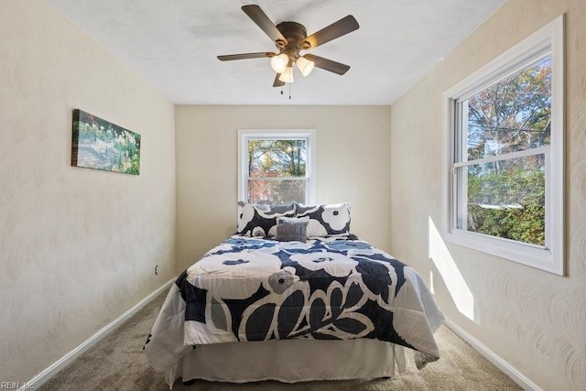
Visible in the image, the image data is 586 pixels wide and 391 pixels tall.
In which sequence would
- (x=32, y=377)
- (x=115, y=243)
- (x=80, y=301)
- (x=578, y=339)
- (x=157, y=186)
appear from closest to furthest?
(x=578, y=339)
(x=32, y=377)
(x=80, y=301)
(x=115, y=243)
(x=157, y=186)

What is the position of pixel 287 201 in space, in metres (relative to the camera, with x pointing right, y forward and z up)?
(-0.07, 3.85, -0.09)

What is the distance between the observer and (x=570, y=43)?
141 cm

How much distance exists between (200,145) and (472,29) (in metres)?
3.17

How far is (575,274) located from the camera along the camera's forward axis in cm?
138

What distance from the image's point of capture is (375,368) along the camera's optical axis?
174 cm

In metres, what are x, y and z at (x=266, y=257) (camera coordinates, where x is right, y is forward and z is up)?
(-0.19, 1.98, -0.45)

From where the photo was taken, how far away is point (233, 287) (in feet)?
5.37

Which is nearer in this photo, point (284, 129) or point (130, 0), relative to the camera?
point (130, 0)

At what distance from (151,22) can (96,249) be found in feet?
5.86

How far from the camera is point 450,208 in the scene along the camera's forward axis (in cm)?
247

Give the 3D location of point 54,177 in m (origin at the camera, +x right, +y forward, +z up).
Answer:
(-1.57, 1.80, 0.12)

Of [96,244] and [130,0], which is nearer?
[130,0]

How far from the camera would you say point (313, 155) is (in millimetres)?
3748

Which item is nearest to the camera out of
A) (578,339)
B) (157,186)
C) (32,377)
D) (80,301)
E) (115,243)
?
(578,339)

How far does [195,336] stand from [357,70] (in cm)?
264

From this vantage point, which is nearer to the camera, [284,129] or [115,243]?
[115,243]

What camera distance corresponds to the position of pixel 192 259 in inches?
146

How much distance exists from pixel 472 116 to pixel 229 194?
285 centimetres

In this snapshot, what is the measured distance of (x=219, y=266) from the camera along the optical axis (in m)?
1.76

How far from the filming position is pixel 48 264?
1.76m

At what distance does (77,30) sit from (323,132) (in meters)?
2.69

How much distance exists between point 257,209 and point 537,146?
2.46m
